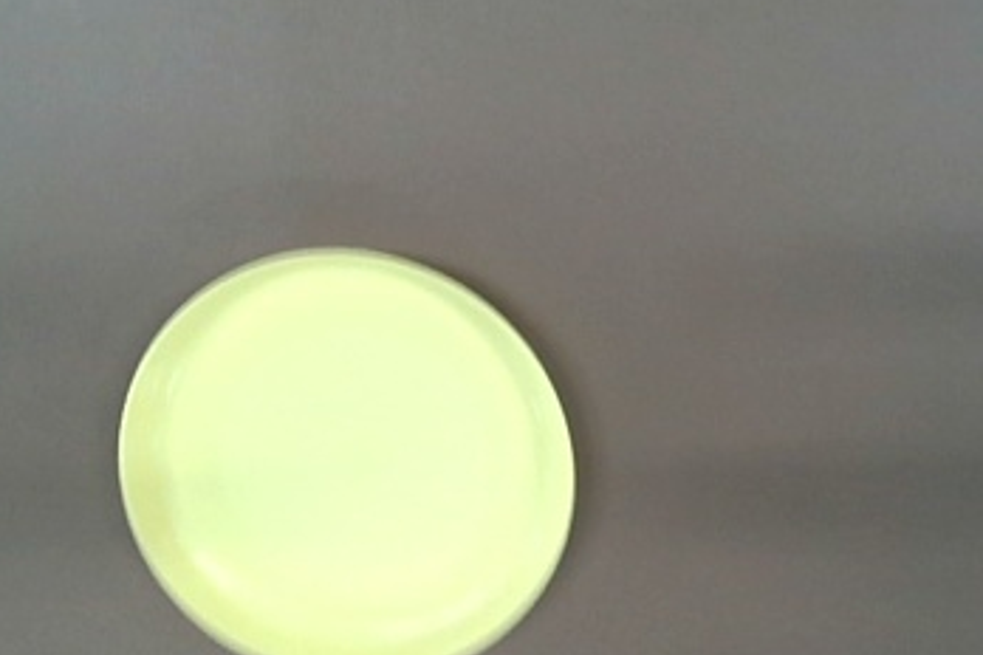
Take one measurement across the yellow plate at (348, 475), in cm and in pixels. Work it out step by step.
Actual size ≈ 18.3 cm
Edge pixels: (120, 467), (572, 467)
Size in the image = 572 − 120 = 452 px
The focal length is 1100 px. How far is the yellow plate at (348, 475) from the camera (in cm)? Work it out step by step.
Depth = focal length × actual size ÷ size in the image = 1100 × 18.3 ÷ 452 = 44.5 cm
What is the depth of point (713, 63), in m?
0.40
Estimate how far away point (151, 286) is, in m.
0.44
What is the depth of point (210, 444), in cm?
45.0
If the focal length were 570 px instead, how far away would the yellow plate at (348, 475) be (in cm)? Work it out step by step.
Depth = focal length × actual size ÷ size in the image = 570 × 18.3 ÷ 452 = 23.1 cm
